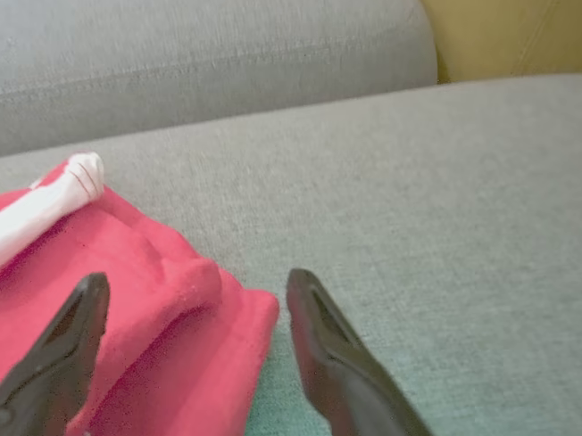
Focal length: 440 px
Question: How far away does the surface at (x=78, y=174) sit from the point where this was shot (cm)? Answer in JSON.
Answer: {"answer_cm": 16}

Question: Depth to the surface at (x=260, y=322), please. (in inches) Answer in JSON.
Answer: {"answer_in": 5}

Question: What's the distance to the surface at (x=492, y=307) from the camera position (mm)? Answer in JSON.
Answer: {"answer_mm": 170}

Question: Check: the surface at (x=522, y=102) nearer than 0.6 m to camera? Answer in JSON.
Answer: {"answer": true}

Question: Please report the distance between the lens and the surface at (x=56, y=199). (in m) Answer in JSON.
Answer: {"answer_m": 0.16}

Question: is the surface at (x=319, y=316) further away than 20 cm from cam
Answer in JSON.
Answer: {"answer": false}

